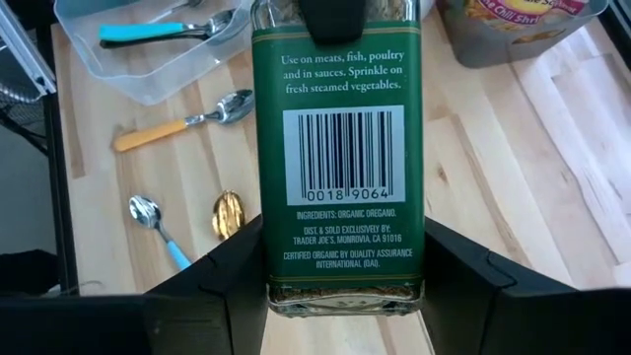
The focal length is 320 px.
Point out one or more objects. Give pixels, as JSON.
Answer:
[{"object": "glass spice jar", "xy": [340, 148]}]

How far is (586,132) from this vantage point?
388 mm

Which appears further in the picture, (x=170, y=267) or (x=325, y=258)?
(x=170, y=267)

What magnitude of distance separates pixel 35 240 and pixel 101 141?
109.7 centimetres

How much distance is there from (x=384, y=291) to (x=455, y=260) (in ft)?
0.065

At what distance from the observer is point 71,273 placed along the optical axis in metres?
0.370

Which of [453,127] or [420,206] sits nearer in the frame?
[420,206]

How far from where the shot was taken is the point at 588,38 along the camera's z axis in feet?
1.370

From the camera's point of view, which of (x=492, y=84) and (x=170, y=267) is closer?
(x=170, y=267)

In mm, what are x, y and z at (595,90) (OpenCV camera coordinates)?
(356, -107, 401)

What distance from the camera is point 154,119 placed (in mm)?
413

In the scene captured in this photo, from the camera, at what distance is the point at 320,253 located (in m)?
0.081

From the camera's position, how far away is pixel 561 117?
394mm

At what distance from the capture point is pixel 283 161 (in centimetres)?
7.9

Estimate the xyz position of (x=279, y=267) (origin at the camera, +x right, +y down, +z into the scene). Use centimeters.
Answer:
(-0.9, 2.4, 8.3)

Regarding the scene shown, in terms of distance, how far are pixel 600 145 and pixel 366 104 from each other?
1.494 ft

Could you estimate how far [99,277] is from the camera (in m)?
0.368

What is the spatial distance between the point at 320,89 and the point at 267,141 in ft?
0.059
